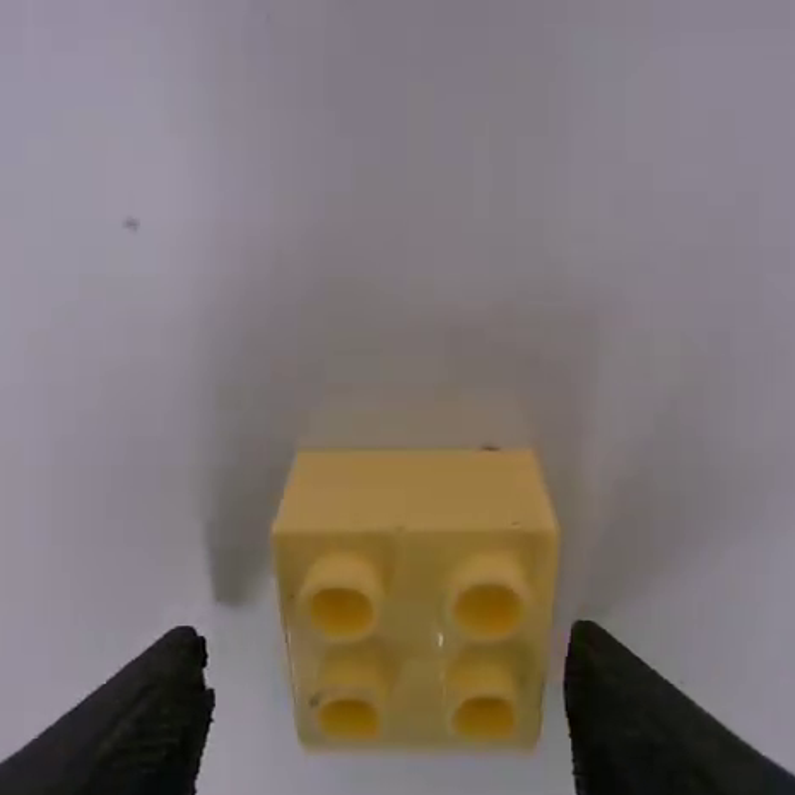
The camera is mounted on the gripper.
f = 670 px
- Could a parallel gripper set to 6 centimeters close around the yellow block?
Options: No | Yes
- Yes
